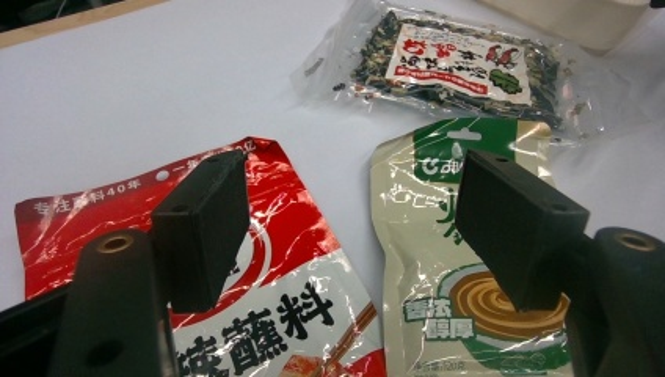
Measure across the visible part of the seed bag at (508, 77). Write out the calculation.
True size ≈ 27.1 cm
Endpoints: (319, 47), (624, 96)
Size in the image = √((624 - 319)² + (96 - 47)²) = 309 px
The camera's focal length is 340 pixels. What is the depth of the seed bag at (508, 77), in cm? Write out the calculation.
Distance from the camera = focal length × true size / size in the image = 340 × 27.1 / 309 = 29.8 cm
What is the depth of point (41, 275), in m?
0.18
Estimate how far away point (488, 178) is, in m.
0.09
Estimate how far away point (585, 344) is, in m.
0.07
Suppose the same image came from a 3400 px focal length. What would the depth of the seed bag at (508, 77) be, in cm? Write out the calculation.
Distance from the camera = focal length × true size / size in the image = 3400 × 27.1 / 309 = 298.2 cm
